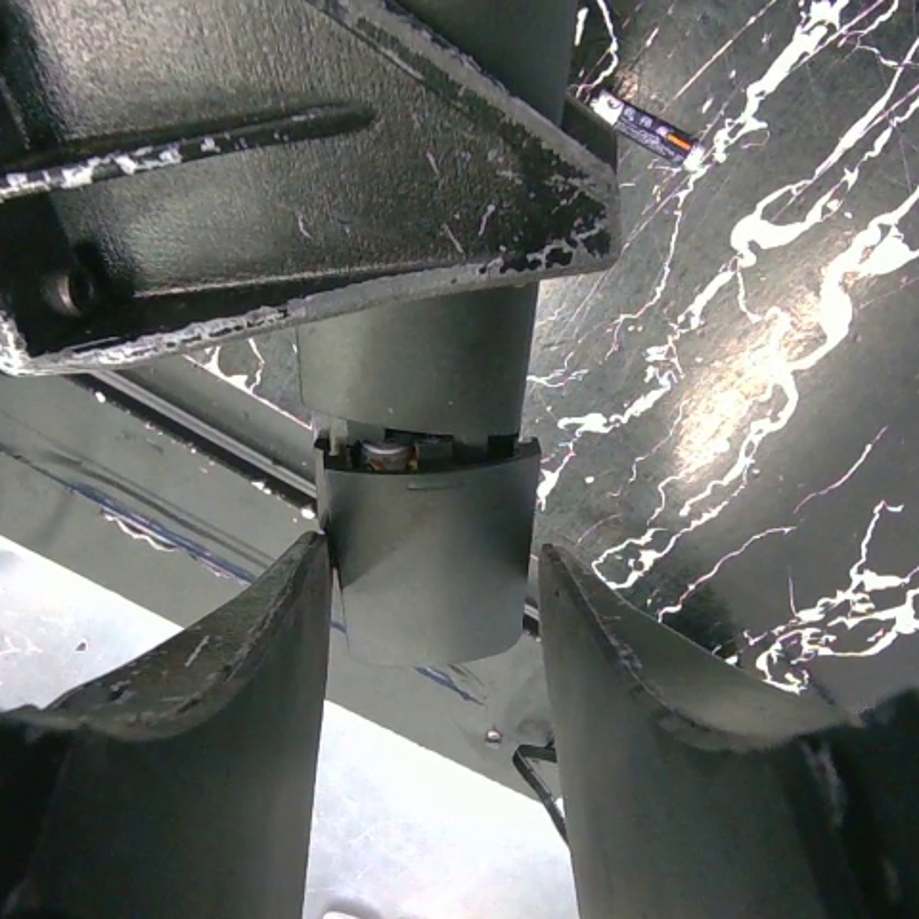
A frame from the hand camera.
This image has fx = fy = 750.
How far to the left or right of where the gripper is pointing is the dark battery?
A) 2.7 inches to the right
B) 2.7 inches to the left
A
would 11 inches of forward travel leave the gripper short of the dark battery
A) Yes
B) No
B
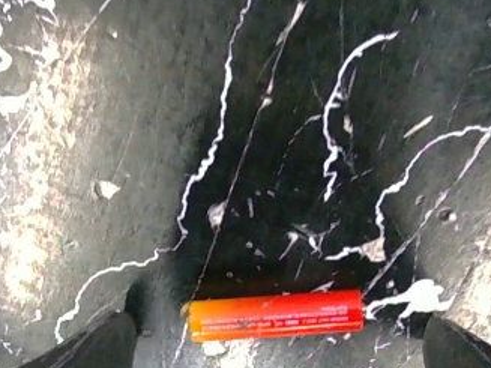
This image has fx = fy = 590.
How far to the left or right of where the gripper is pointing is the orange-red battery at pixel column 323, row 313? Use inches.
0.4 inches to the right
